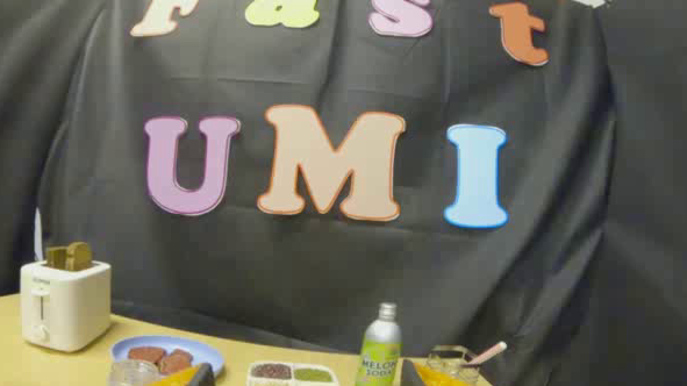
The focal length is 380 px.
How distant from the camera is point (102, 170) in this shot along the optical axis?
1.006m

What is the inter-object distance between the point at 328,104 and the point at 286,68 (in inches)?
6.94

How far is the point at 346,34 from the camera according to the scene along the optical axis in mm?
964

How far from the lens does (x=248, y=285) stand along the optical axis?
913 millimetres

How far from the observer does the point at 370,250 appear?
0.886 metres

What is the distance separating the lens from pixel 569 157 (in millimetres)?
796

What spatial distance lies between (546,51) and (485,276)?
71.9 centimetres

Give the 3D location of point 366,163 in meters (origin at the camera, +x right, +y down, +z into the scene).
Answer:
(0.056, -0.082, 0.912)

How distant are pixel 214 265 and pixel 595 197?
0.972 m

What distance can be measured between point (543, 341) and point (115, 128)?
1.346 m

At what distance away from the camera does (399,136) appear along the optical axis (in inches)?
35.85

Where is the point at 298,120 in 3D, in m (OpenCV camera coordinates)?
(-0.113, -0.213, 0.948)

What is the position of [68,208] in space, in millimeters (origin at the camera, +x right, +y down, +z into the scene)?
(-875, 40, 986)

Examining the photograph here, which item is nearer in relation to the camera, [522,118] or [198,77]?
[522,118]

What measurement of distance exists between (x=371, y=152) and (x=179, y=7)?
892 millimetres

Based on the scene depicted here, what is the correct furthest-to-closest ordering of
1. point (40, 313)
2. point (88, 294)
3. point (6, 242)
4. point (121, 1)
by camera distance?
point (121, 1), point (6, 242), point (88, 294), point (40, 313)

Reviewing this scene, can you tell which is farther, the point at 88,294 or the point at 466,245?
the point at 466,245

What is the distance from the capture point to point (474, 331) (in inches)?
31.77

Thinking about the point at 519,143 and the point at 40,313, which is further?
the point at 519,143

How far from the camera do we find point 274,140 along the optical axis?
3.121 ft

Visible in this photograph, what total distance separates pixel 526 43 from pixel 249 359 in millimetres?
1111

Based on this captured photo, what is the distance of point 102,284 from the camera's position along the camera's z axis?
0.616 meters

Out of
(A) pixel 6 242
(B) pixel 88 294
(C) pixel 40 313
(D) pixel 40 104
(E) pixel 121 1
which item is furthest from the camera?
(E) pixel 121 1
